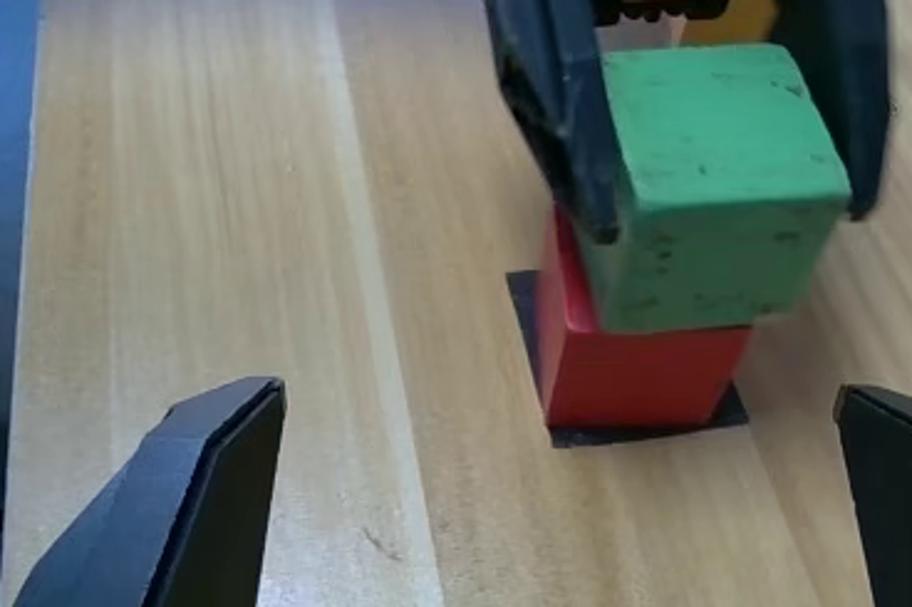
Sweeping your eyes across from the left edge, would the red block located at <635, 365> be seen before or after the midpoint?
after

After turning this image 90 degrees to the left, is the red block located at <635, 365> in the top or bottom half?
top

